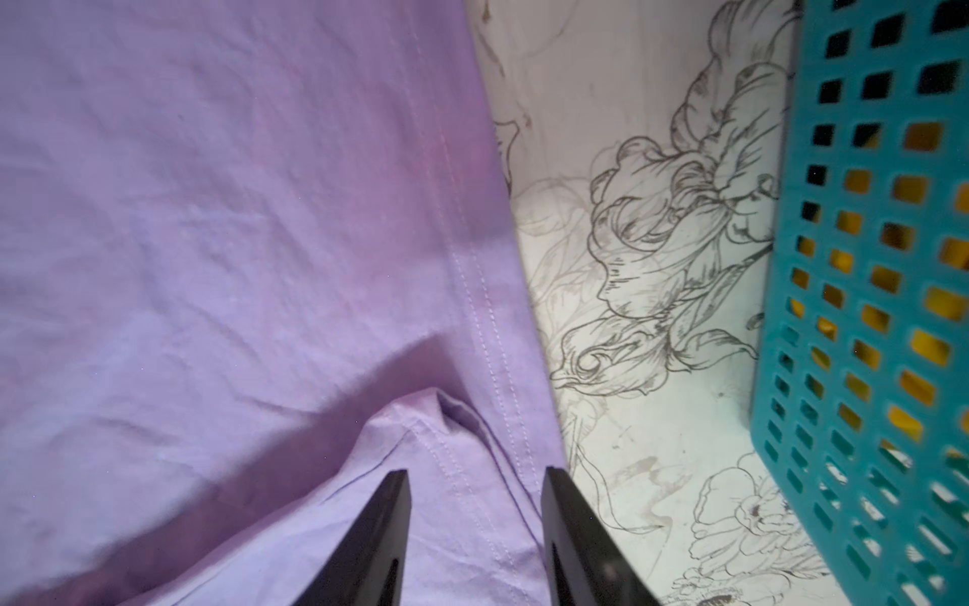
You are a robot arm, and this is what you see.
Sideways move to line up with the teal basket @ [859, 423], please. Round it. 11 centimeters to the right
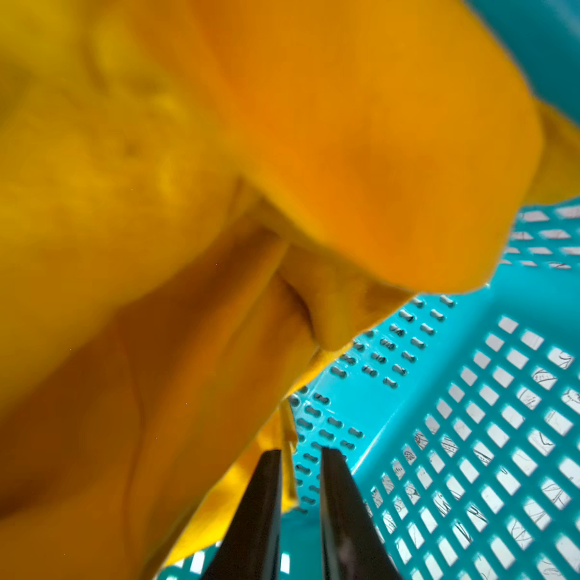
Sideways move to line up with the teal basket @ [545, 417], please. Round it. 10 centimeters to the right
